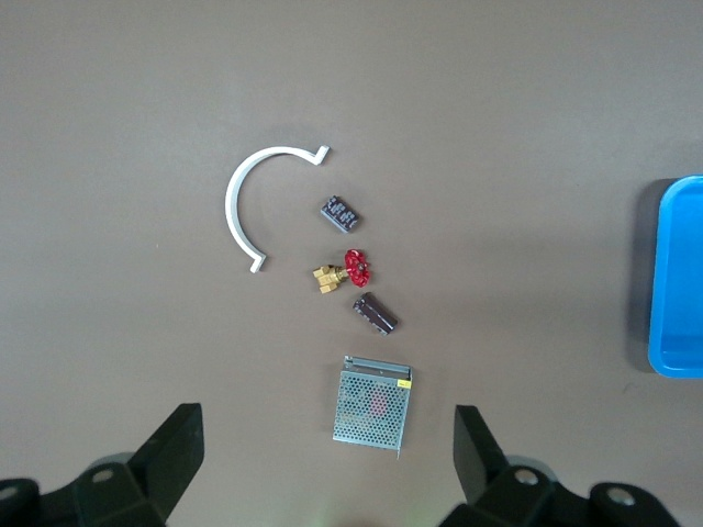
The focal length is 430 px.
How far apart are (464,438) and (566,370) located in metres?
0.543

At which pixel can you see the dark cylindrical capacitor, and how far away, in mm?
(376, 313), 590 mm

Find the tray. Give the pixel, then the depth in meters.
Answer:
(679, 281), 0.564 meters

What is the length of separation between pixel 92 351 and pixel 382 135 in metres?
0.554

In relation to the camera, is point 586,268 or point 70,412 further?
point 70,412

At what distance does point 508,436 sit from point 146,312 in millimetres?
574

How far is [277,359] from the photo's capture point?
639mm

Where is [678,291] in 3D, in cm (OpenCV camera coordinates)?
(43.5, 3.1, 56.7)

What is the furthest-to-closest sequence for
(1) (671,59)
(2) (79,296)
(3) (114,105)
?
(2) (79,296) → (3) (114,105) → (1) (671,59)

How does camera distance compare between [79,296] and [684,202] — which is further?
[79,296]

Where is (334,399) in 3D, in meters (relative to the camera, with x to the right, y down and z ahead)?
(-0.031, 0.198, 0.643)

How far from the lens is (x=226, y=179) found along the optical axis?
23.46 inches

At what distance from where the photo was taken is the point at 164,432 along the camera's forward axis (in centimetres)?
12.8

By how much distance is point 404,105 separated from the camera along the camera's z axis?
21.94 inches

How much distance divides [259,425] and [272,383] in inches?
2.95

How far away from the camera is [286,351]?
0.636m

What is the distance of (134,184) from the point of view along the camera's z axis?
60.9 cm

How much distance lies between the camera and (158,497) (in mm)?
120

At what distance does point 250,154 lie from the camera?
58.7 centimetres
